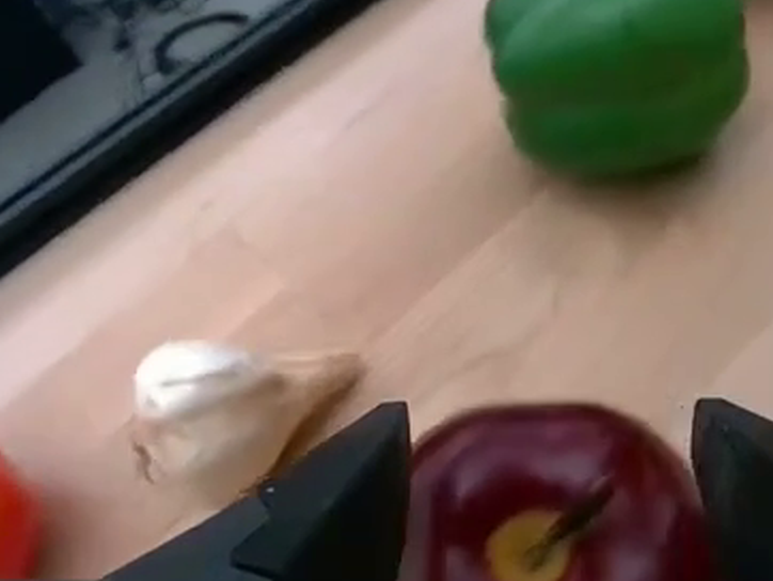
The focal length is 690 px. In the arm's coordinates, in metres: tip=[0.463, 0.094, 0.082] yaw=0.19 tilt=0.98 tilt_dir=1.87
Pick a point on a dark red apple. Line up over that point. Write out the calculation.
Dark red apple: pixel (554, 571)
Spot straight below the gripper: (552, 466)
Gap right in the picture ≈ -0.001 m
Gap up in the picture ≈ -0.017 m
Picture right, in the arm's axes = (cos(yaw), sin(yaw)) = (cos(0.19), sin(0.19)) = (0.982, 0.189)
Picture up, in the arm's axes = (-sin(yaw), cos(yaw)) = (-0.189, 0.982)
Move = gap right × picture right + gap up × picture up = -0.001 × (0.982, 0.189) + (-0.017) × (-0.189, 0.982) = (0.002, -0.017) m
Goal = tip + move = (0.463, 0.094) + (0.002, -0.017) = (0.465, 0.077) m
Distance to move = √(0.002² + (-0.017)²) = 0.017 m
Already lined up (within 0.02 m)? 0.017 < 0.02, so yes
